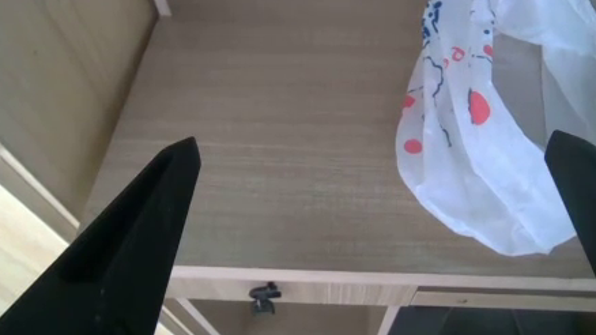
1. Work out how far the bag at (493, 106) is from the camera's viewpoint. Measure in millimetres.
307
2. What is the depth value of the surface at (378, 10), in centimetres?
54.5
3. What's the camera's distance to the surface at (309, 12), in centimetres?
54.5
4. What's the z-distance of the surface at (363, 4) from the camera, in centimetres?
55.1
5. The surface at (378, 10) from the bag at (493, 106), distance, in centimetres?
28.3
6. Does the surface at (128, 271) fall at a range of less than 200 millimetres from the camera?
Yes.
